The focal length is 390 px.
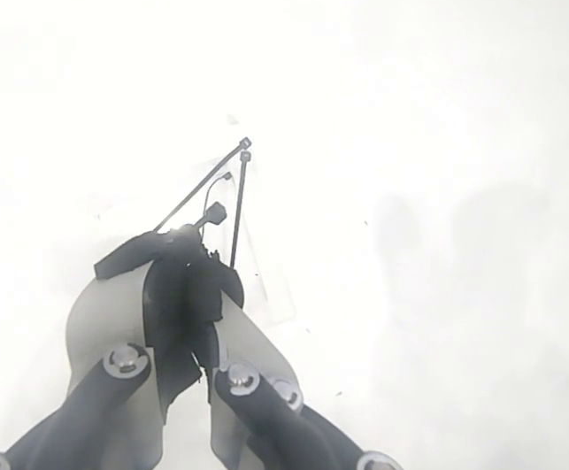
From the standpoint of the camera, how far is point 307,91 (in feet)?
0.86

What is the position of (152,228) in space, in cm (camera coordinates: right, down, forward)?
(-8.1, -0.3, 22.7)

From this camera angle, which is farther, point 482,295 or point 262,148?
point 482,295

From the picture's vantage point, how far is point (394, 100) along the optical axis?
0.917ft

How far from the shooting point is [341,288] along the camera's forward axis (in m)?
0.27

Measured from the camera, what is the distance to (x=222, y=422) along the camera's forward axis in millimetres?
83

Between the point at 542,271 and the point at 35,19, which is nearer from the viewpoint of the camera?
the point at 35,19

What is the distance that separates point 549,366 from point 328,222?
18.5 centimetres

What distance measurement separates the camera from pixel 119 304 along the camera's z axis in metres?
0.10

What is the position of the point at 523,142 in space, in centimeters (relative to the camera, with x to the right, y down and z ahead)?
(14.5, -5.6, 30.7)

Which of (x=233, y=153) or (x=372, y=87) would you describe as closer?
(x=233, y=153)

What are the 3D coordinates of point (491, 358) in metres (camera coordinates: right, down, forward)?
(0.131, 0.086, 0.297)

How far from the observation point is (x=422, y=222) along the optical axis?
0.931ft

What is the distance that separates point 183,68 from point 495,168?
209 mm

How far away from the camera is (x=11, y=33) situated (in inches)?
8.08

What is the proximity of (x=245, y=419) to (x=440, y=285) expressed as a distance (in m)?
0.23

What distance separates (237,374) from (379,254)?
20.1cm

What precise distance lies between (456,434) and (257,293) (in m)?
0.17

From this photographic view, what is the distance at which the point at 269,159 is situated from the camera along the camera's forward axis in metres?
0.25

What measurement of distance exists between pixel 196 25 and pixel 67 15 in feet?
0.24

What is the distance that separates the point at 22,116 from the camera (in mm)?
205

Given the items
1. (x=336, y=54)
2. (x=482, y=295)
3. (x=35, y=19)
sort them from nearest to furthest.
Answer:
(x=35, y=19), (x=336, y=54), (x=482, y=295)

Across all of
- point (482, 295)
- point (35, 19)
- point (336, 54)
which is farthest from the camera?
point (482, 295)
